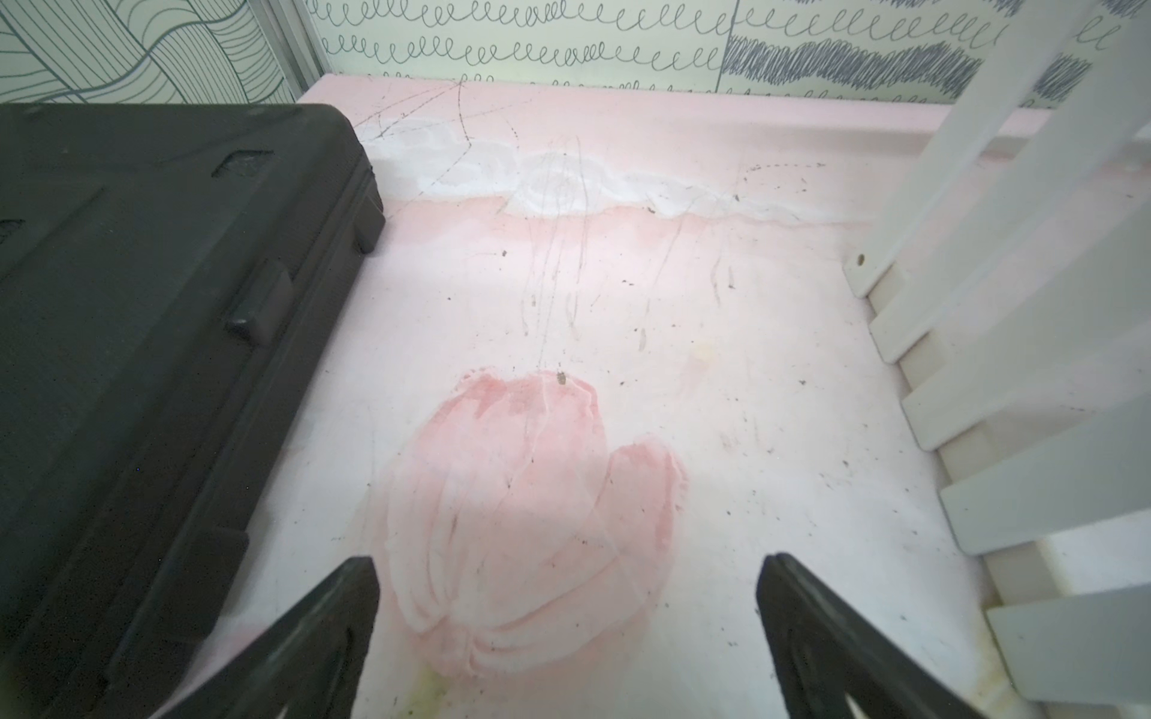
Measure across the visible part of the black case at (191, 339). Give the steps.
Physical span ≈ 21.9 cm
Opposite edges: (191, 106), (191, 652)
Apparent span = 652 - 106 = 546 px
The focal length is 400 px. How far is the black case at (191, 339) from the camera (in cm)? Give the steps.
Distance = focal length · physical span / apparent span = 400 · 21.9 / 546 = 16.0 cm
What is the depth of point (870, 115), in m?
0.316
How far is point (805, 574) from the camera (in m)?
0.084
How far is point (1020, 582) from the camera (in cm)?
12.8
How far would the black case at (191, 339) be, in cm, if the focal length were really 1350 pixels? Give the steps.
Distance = focal length · physical span / apparent span = 1350 · 21.9 / 546 = 54.1 cm
